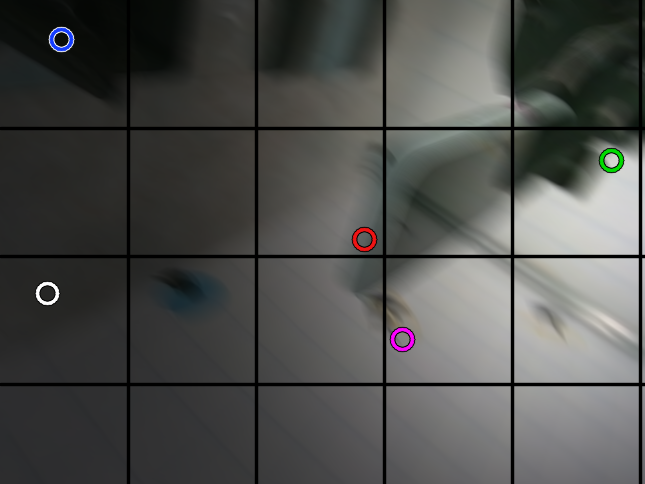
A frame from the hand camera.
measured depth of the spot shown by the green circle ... 74.5 cm
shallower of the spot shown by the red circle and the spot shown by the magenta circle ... the spot shown by the red circle
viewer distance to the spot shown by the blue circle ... 7.0 cm
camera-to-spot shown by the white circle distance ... 40.9 cm
